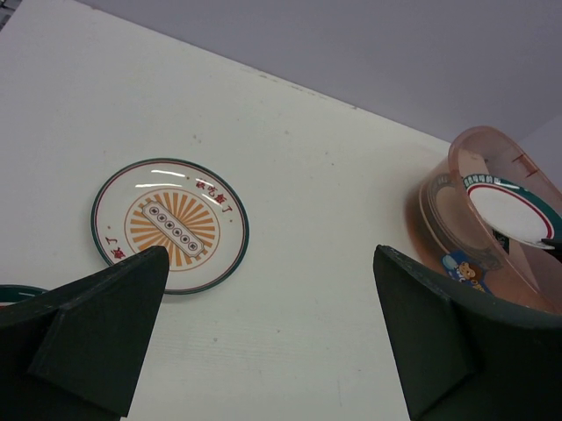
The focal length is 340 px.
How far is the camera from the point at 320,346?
1.526 ft

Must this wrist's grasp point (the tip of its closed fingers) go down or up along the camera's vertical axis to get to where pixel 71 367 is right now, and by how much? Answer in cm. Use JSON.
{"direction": "down", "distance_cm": 2.1}

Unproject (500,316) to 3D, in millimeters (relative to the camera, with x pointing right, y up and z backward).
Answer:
(44, -21, -70)

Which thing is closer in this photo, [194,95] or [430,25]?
[194,95]

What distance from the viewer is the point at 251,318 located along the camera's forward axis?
1.453 feet

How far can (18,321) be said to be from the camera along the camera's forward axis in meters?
0.068

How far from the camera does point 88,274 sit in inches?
15.27

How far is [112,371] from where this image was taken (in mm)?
102

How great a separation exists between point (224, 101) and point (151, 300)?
549 millimetres

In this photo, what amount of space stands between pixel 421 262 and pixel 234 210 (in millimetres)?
366

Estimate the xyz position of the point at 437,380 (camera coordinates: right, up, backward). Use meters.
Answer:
(0.041, -0.044, -0.089)

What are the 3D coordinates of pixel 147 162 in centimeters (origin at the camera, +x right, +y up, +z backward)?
(-18.9, 7.3, -47.5)

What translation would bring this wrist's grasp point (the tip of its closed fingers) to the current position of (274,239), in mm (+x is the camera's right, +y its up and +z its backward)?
(-8, -21, -371)

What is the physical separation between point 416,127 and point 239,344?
721mm

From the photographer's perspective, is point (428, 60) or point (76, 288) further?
point (428, 60)

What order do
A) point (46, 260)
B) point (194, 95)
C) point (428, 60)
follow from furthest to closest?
point (428, 60)
point (194, 95)
point (46, 260)

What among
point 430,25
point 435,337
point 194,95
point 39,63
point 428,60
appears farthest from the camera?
point 428,60

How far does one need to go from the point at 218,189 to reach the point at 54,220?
0.209 m

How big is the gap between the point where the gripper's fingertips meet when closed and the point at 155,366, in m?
0.295

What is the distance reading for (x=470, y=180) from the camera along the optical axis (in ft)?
2.227

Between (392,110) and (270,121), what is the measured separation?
13.75 inches

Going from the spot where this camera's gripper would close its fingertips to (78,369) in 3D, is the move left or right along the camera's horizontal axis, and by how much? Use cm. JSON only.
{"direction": "left", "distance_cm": 4.6}

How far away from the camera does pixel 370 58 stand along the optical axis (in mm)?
711

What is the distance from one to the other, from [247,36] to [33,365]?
0.699 m

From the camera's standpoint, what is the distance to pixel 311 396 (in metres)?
0.427

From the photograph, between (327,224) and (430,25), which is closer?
(327,224)

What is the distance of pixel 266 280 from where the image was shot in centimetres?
48.1
